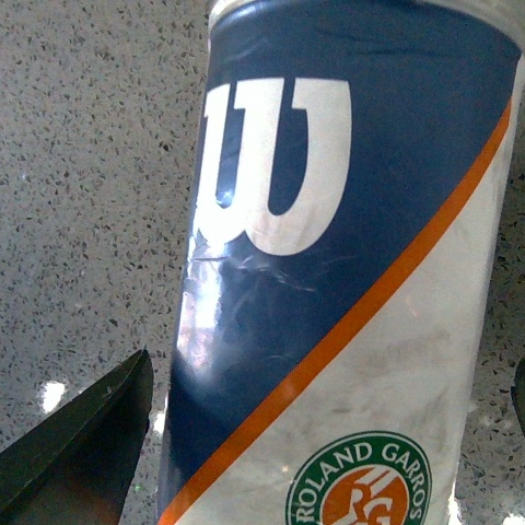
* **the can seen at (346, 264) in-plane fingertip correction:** Right: 0 cm / up: 3 cm.
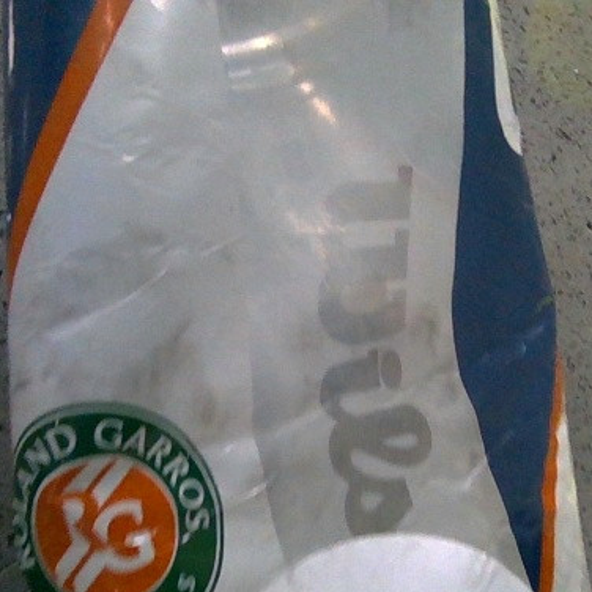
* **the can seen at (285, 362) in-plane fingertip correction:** Left: 1 cm / up: 4 cm.
